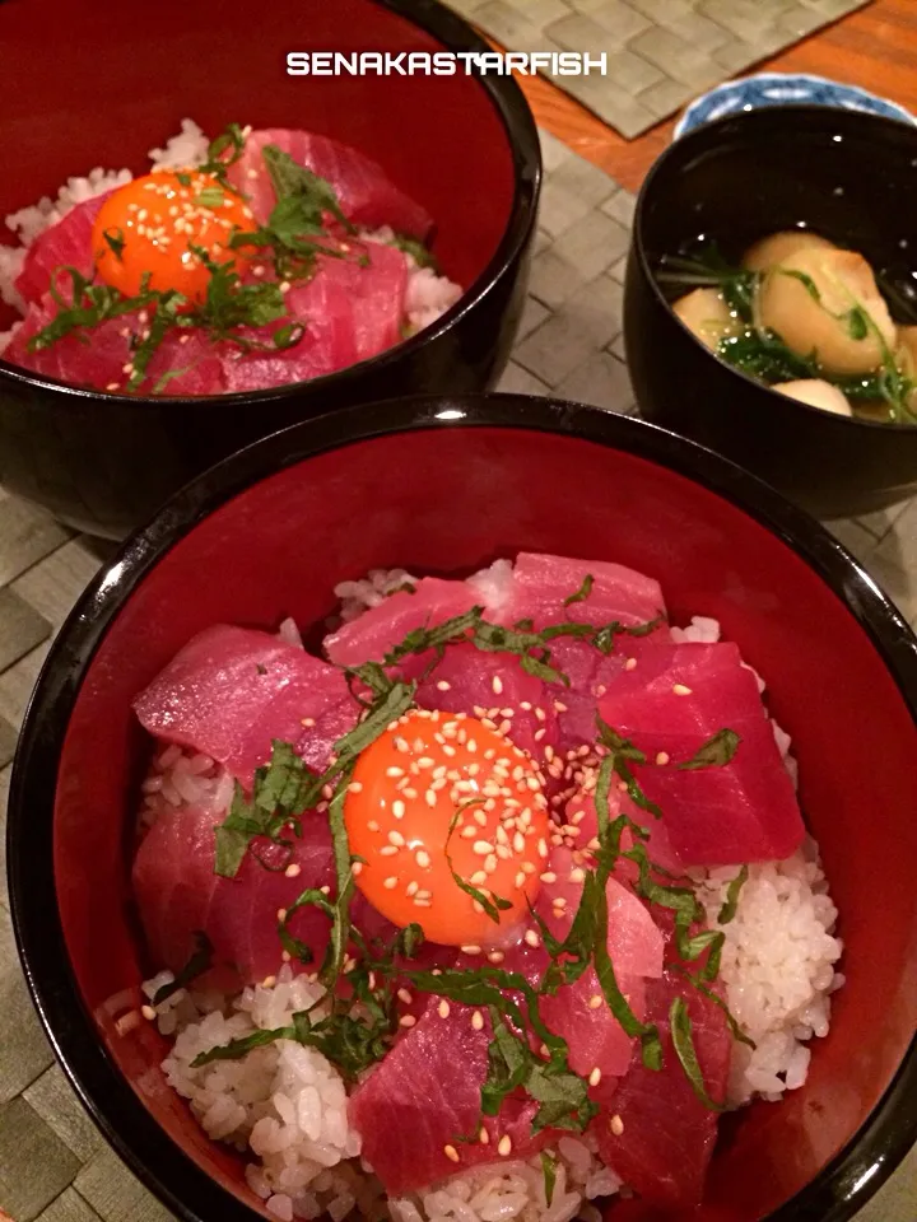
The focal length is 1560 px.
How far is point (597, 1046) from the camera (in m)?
0.247
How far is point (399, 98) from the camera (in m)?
0.346
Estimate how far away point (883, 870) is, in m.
0.260
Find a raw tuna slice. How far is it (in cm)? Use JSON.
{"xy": [668, 1104], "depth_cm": 25.0}
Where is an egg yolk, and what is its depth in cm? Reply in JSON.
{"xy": [443, 824], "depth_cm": 26.3}
